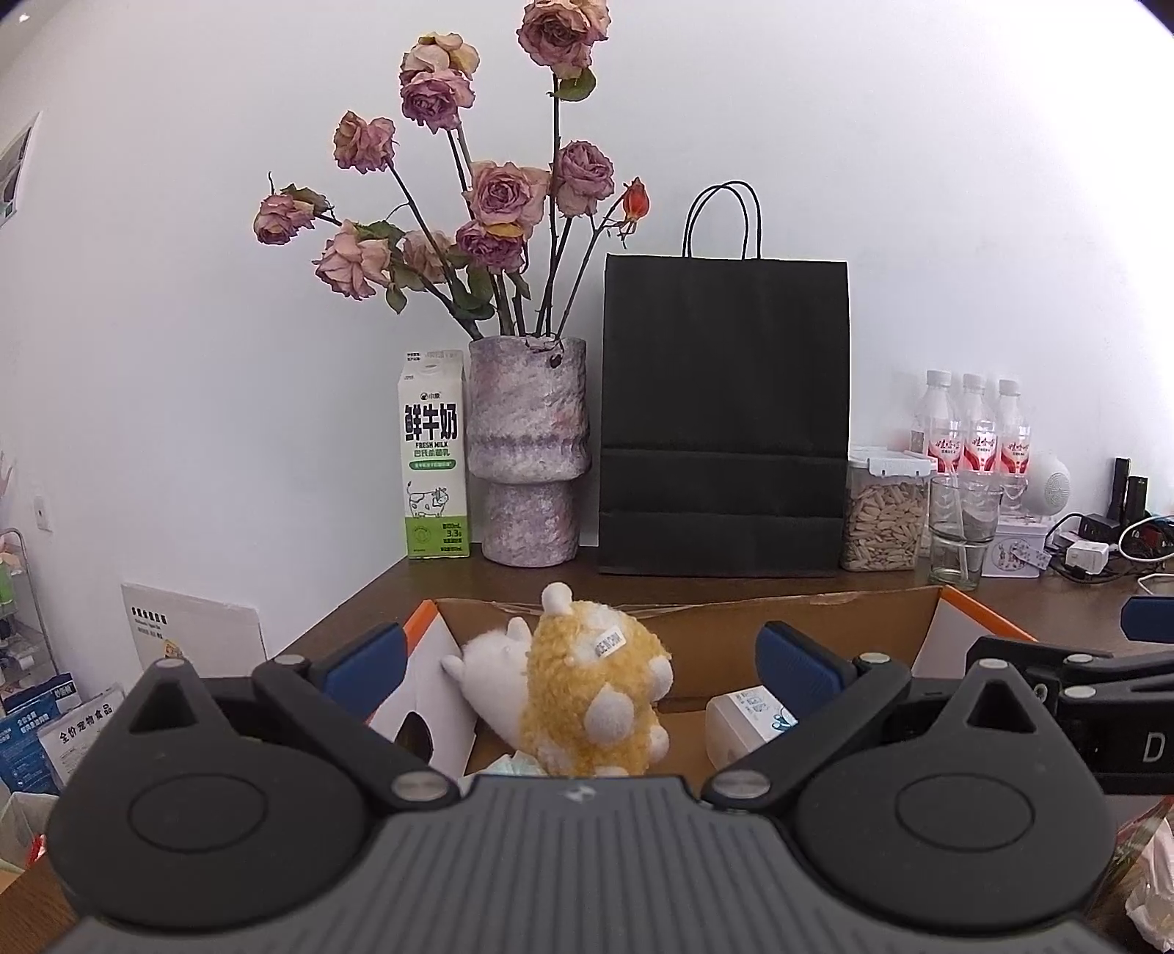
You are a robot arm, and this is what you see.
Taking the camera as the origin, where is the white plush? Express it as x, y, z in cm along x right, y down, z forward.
[-4.8, 9.2, 26.6]
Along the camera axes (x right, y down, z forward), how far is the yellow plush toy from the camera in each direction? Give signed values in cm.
[0.4, 7.6, 19.2]
